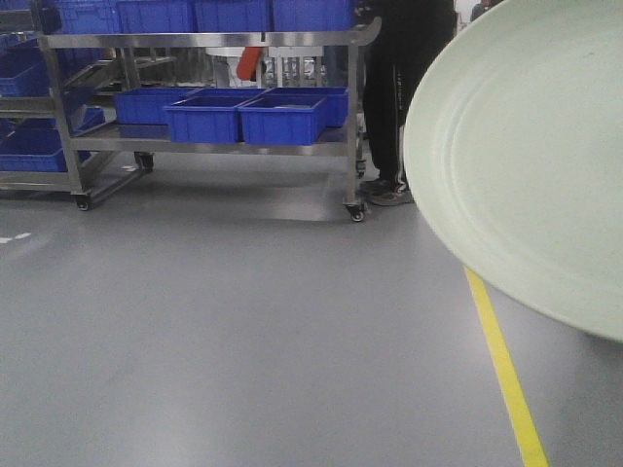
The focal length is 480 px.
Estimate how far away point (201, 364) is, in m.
1.456
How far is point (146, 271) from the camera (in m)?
2.006
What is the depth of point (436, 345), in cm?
149.5
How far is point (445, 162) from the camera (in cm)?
27.2
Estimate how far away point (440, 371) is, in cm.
138.3
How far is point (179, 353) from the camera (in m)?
1.495
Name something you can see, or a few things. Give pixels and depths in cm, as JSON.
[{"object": "pale green round plate", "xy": [514, 134], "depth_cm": 26.9}]
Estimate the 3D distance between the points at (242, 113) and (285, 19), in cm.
45.9
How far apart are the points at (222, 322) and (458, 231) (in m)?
1.478
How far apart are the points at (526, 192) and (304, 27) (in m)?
2.100
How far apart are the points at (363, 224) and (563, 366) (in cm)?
117.2
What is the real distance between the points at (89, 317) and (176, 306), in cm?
30.0
